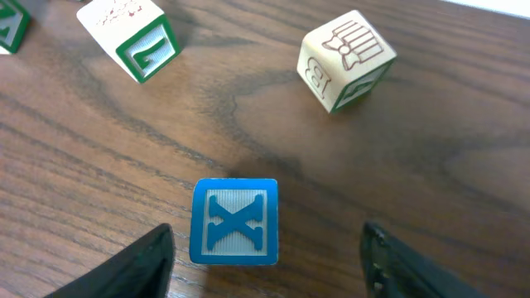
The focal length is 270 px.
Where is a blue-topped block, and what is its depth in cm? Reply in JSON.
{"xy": [234, 208], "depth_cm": 9.3}
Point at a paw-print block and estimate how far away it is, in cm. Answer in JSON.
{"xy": [126, 24], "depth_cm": 12.1}
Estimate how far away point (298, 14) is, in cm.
15.8
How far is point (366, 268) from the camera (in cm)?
9.1
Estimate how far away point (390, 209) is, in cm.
12.5
